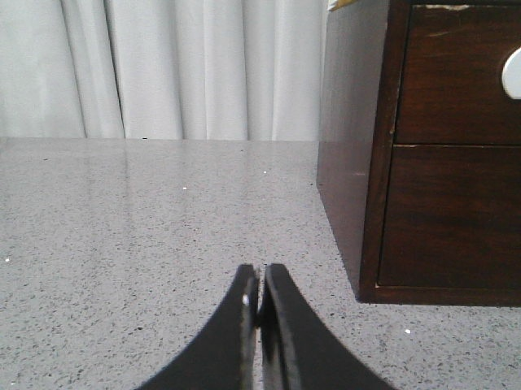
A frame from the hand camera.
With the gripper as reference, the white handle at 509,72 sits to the right.
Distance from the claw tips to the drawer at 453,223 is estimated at 194 millimeters.
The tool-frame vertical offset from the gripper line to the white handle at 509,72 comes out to 47 millimeters up.
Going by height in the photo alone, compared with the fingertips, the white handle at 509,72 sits higher.
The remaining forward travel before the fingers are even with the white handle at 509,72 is 140 millimeters.
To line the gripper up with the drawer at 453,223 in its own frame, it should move 128 millimeters right and 48 millimeters down.
